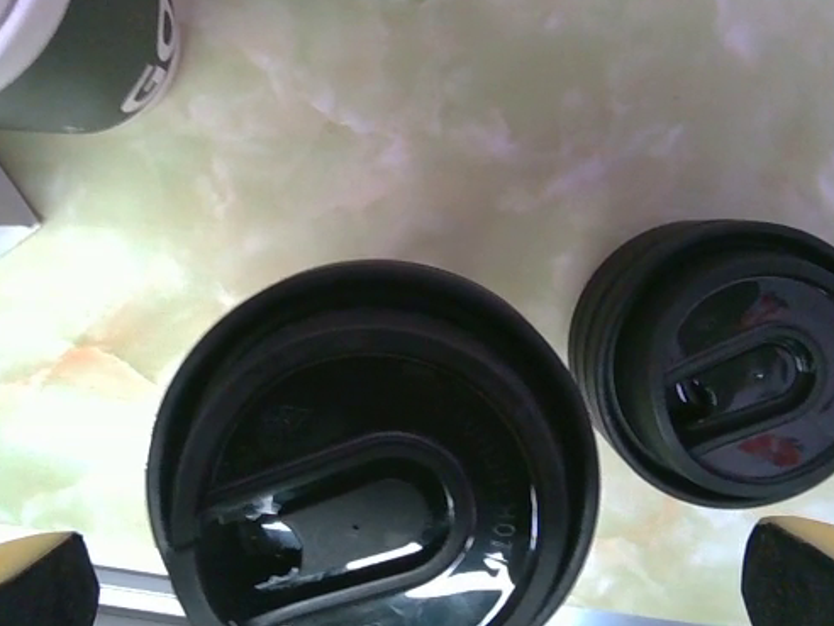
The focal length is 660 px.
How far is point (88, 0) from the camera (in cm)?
14.0
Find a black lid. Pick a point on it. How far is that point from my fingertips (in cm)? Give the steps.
Where the fingertips would meet: pixel (418, 556), depth ≈ 9.3 cm
Black lid: pixel (373, 525), depth ≈ 11.6 cm
Forward = object depth − fingertip depth = 11.6 − 9.3 = 2.3 cm
Right of the fingertips ≈ -0.8 cm
Down from the fingertips ≈ 0.3 cm
Total distance = √(forward² + right² + down²) = √(2.3² + (-0.8)² + 0.3²) = 2.5 cm
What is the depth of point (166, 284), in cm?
23.6
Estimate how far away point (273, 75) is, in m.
0.23
